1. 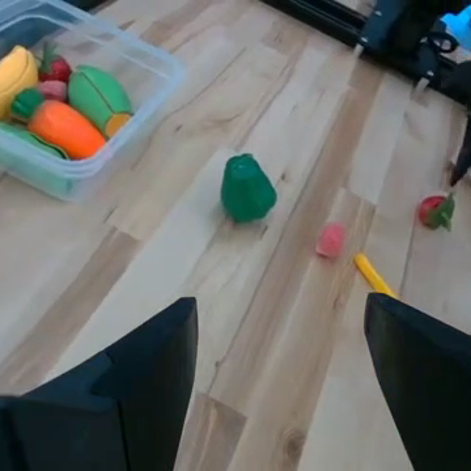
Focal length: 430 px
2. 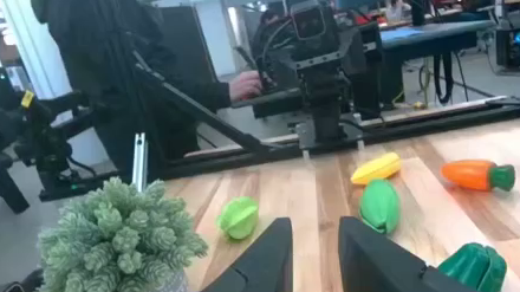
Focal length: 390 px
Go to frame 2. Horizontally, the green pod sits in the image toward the right.
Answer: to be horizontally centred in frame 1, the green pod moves right.
